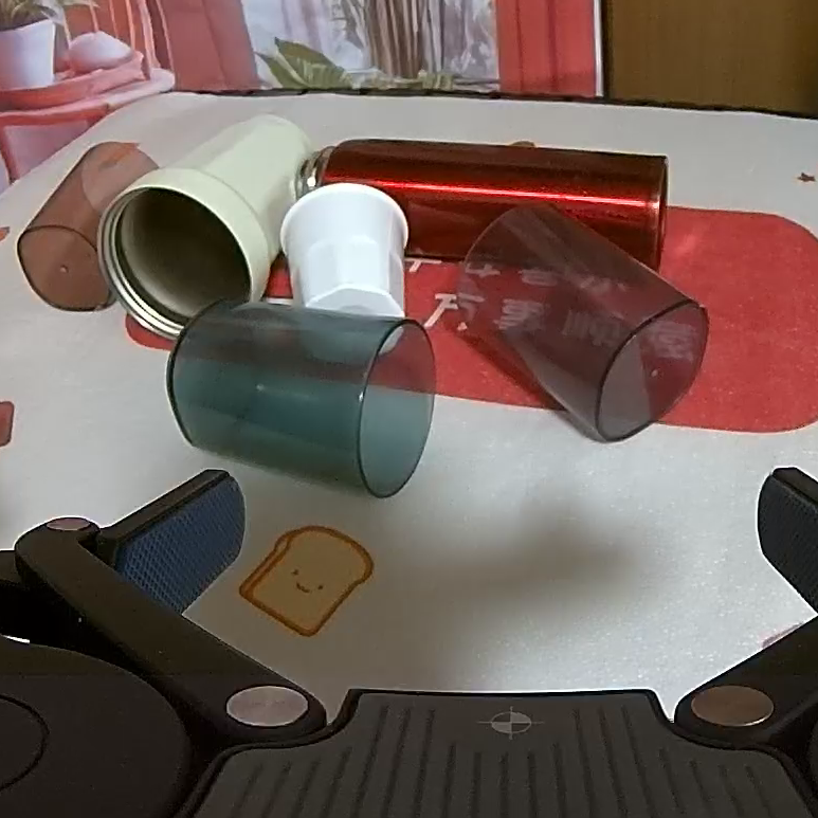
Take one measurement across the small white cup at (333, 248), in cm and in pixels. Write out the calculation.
Physical size ≈ 6.1 cm
Edges: (281, 247), (405, 251)
Size in the image = √((405 − 281)² + (251 − 247)²) = 124 px
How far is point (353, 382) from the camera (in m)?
0.26
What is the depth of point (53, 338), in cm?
39.9
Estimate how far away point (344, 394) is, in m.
0.26
